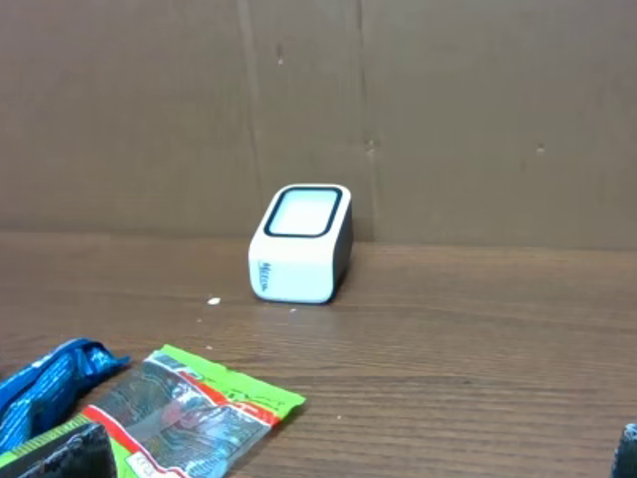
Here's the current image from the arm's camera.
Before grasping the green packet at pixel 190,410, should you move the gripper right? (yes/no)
no
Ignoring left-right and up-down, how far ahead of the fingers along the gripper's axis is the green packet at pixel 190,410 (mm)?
215 mm
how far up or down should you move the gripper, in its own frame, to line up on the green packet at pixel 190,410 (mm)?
175 mm down
